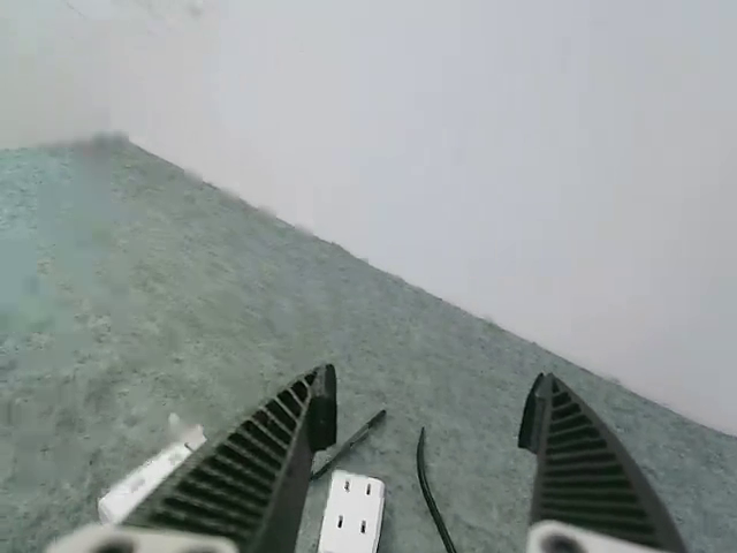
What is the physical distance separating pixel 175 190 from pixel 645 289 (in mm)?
512

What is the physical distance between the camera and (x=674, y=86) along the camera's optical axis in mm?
388

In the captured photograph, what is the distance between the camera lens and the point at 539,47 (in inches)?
16.70

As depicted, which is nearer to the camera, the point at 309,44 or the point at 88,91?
the point at 309,44

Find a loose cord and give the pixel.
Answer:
(427,490)

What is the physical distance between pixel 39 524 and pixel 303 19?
1.558 ft

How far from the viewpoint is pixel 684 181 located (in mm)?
403

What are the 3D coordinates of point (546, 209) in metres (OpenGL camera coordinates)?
(0.148, 0.061, -0.461)

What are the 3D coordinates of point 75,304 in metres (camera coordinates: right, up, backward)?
(-0.231, -0.021, -0.397)

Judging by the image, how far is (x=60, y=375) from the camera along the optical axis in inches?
13.06

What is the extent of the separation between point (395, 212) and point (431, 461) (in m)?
0.275

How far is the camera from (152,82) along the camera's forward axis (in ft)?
2.159

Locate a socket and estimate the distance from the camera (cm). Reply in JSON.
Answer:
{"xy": [351, 512], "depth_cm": 26.6}

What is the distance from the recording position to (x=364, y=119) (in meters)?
0.523

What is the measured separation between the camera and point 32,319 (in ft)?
1.215

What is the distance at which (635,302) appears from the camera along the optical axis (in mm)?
448

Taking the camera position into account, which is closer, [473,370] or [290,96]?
[473,370]

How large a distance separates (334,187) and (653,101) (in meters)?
0.311

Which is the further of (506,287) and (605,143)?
(506,287)
